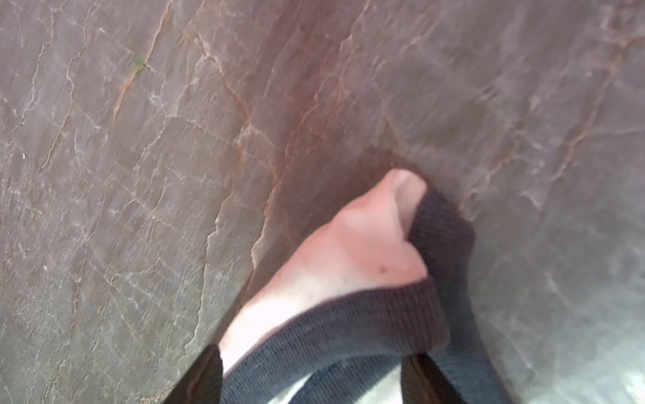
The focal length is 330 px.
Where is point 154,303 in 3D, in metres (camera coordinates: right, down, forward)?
(-0.079, 0.044, 0.155)

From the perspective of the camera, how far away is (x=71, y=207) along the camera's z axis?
172mm

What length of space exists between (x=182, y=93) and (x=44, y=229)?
123mm

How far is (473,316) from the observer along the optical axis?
105 millimetres

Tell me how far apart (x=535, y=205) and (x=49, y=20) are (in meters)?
0.24

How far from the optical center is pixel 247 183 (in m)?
0.13

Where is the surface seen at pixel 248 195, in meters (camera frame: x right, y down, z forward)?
(-0.030, -0.003, 0.130)

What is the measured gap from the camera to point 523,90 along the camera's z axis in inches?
3.66

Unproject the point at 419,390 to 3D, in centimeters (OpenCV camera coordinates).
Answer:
(2.3, 4.1, 8.3)

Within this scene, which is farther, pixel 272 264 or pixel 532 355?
pixel 272 264

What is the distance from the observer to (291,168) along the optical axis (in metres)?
0.12

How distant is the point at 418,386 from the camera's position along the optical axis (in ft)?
0.28

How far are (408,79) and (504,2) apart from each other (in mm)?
31

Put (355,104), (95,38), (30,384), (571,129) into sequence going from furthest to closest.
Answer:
(30,384)
(95,38)
(355,104)
(571,129)

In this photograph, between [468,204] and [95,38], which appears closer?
[468,204]

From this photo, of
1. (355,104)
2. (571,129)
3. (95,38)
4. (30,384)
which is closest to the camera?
(571,129)

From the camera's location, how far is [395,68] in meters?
0.10

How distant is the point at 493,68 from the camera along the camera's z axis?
95 millimetres

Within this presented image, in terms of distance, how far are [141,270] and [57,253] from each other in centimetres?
6.6

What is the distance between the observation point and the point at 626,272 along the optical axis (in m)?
0.09

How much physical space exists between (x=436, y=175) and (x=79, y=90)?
17.6 cm

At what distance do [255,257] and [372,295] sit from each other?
0.178 ft
